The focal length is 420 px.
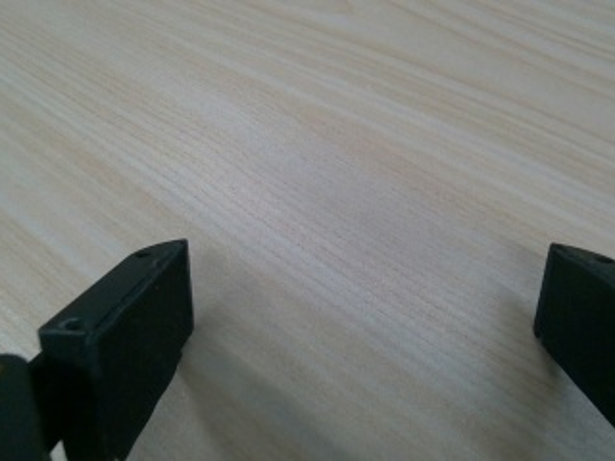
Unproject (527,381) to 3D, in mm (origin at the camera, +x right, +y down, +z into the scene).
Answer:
(51, 35, 95)

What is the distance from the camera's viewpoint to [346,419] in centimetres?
9.3

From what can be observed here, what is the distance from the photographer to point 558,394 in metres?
0.09

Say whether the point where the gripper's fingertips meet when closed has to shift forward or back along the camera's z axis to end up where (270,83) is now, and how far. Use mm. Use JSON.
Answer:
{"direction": "forward", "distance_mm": 31}

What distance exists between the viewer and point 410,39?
0.496ft

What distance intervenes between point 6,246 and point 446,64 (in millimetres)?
148

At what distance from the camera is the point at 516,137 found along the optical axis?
5.05 inches

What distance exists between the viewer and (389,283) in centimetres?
10.8

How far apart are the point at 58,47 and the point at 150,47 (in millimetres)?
34

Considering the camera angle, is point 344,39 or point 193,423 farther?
point 344,39

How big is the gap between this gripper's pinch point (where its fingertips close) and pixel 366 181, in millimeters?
24

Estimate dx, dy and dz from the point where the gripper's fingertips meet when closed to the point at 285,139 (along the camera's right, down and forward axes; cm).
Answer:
(-2.0, -3.5, 1.9)

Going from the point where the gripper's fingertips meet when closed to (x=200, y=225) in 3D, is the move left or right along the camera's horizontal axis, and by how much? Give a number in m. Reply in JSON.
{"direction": "left", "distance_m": 0.043}

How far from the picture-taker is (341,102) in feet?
0.45

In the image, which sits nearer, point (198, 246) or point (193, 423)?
point (193, 423)

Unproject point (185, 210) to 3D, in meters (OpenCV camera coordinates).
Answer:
(-0.035, -0.006, 0.120)

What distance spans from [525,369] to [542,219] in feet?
0.14

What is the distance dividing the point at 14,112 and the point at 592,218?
0.18 m

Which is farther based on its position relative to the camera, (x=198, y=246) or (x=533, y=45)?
(x=533, y=45)

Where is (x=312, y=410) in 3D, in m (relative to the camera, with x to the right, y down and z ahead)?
(0.001, 0.041, 0.095)

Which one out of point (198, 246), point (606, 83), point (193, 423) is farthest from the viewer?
point (606, 83)

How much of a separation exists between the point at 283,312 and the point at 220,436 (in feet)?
0.10

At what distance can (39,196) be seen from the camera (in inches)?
4.90

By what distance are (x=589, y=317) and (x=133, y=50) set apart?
16.0 centimetres

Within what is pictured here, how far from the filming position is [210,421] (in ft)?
0.31

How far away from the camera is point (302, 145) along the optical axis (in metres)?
0.13

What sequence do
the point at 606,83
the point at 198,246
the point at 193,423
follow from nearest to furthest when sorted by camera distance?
the point at 193,423 < the point at 198,246 < the point at 606,83
